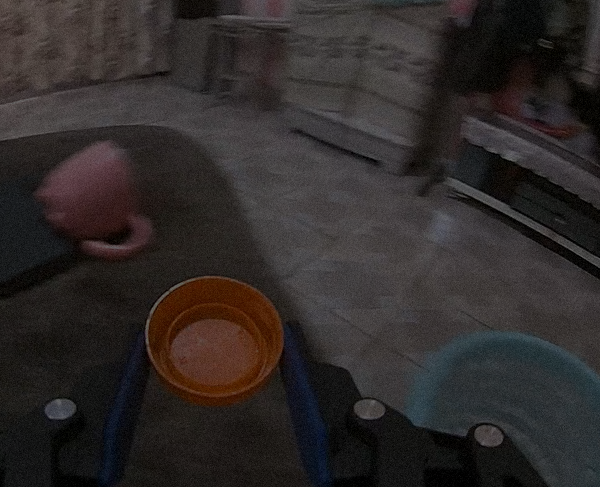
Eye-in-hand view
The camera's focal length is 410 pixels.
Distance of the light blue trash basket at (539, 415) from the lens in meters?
0.33 meters

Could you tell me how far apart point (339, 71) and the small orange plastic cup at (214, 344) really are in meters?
1.95 meters

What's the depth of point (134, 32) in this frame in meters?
2.41 meters

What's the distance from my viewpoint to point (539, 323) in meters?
1.21 meters

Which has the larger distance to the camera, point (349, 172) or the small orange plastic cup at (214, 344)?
point (349, 172)

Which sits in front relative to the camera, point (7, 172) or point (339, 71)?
point (7, 172)

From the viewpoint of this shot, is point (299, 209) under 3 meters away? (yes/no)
yes

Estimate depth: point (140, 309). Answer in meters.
0.26 meters

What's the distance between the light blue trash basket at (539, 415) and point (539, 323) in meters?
1.06 meters

